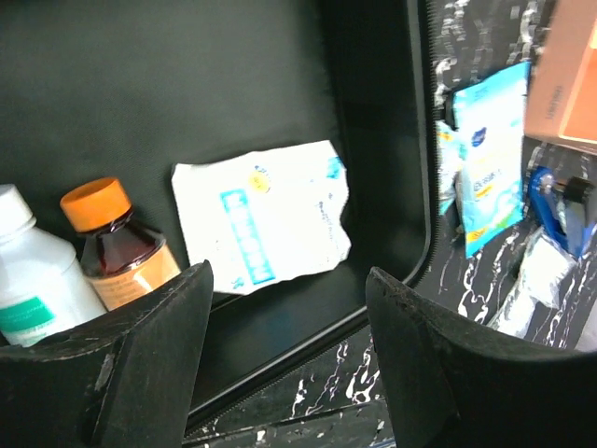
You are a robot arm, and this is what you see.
The depth at the orange cap at (96, 204) is 17.4 centimeters.
As the crow flies, the white bottle at (34, 280) to the orange cap at (96, 204) is 4.4 centimeters.
The distance from the point at (62, 105) to the white-and-blue sachet at (266, 220) is 12.8 centimeters.
The point at (127, 173) and the point at (540, 352) are 21.0 centimeters apart.
Comparing the white-and-blue sachet at (266, 220) with the white bottle at (34, 280), the object at greater depth is the white-and-blue sachet.
The point at (528, 254) is more remote from the camera than the point at (127, 173) by 24.4 centimeters.
The z-distance from the camera to the point at (540, 352) is 6.2 centimeters.
